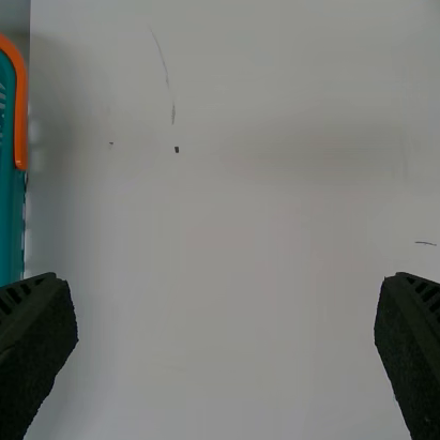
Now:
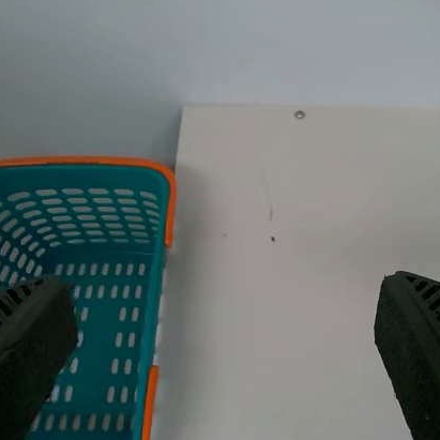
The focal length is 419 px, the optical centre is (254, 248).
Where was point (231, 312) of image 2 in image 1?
[125, 248]
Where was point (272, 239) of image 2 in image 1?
[176, 149]
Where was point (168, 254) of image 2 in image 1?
[30, 172]
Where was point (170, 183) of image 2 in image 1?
[16, 65]
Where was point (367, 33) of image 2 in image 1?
out of view
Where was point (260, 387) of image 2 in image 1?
[166, 340]
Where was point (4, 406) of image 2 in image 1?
on the gripper
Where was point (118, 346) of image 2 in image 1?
out of view
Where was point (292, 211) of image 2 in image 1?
[201, 109]
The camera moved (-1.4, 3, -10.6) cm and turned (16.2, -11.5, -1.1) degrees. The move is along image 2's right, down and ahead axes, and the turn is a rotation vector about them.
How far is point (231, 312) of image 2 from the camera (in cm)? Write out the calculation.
Same point in image 1: (125, 248)
Lens distortion: small
Corrected for the turn = (125, 248) rotated by (-16.2, 11.5, 1.1) degrees = (209, 366)
Parallax in y = 366 - 312 = 54 px
Pixels from centre = 366 - 248 = 118 px
Depth = (focal length · move down - pixels from centre · move ahead) / parallax = (419 · 3 - 118 · (-10.6)) / 54 = (1257 - (-1250.8)) / 54 = 2507.8 / 54 = 46.4 cm
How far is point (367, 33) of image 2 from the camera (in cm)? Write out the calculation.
Same point in image 1: out of view, so can't triangulate
Depth ≈ 50.7 cm
